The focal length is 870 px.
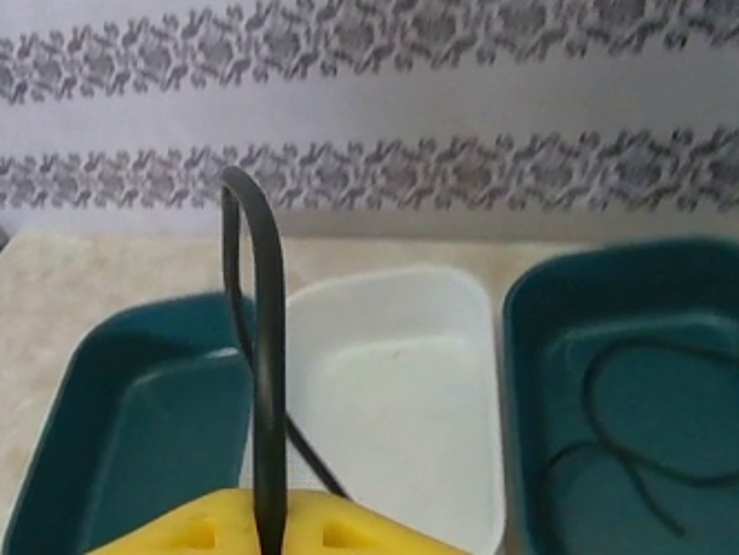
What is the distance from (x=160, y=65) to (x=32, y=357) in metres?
0.300

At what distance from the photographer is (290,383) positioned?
0.652m

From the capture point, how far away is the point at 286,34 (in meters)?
0.638

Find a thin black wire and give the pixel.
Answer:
[273, 403]

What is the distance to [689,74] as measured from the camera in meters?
0.570

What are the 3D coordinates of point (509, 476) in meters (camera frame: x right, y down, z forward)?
(0.076, 0.110, 0.508)

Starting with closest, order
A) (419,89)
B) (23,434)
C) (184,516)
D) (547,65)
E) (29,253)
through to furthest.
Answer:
(184,516) → (547,65) → (419,89) → (23,434) → (29,253)

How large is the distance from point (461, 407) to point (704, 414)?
5.91 inches

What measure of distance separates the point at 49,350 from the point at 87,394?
143mm

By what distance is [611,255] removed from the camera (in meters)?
0.596

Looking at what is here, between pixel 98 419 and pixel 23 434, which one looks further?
pixel 23 434

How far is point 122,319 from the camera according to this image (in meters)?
0.684

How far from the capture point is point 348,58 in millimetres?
638

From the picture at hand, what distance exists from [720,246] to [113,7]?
1.554ft

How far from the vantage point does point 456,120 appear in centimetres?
65.0

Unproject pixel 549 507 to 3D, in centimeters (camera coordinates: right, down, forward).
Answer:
(10.5, 13.5, 54.4)

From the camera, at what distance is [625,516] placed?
53.5 centimetres

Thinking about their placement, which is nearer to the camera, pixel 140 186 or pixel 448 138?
pixel 448 138
